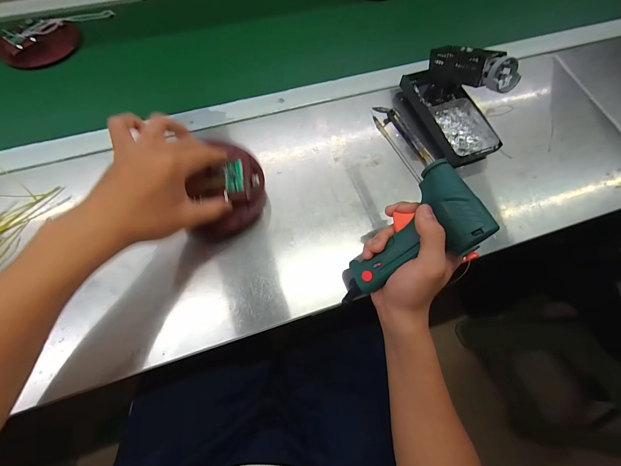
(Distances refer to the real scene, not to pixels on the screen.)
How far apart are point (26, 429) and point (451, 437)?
96.6 centimetres

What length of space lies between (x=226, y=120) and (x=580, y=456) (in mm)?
1294

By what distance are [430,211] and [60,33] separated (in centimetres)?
65.4

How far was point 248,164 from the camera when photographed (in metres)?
0.337

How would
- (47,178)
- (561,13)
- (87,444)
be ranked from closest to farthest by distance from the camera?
(47,178) < (87,444) < (561,13)

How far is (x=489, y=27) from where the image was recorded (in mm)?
1205

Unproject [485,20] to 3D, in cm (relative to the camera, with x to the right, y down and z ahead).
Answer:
(74.7, -90.8, 119.5)

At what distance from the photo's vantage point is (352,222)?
14.40 inches

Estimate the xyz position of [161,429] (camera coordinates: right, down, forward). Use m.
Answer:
(-0.198, 0.262, 0.372)

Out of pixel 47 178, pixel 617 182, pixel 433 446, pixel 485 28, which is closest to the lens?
pixel 433 446

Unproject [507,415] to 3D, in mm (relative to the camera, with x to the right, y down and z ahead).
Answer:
(689, 640, 979)

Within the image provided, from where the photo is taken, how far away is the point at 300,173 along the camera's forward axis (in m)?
0.389

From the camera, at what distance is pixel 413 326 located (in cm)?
27.7

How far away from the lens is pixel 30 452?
2.269 feet

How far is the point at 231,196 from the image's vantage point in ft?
1.048

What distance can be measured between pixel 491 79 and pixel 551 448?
1.170 m

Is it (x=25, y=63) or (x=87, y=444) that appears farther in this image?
(x=87, y=444)

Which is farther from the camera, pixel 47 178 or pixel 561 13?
pixel 561 13

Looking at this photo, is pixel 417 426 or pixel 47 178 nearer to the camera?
pixel 417 426

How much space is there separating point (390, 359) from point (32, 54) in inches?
27.71

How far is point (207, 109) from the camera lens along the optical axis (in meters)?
0.425

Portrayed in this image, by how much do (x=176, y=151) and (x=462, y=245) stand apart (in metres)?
0.272

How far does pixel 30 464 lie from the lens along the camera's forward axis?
69.4 cm
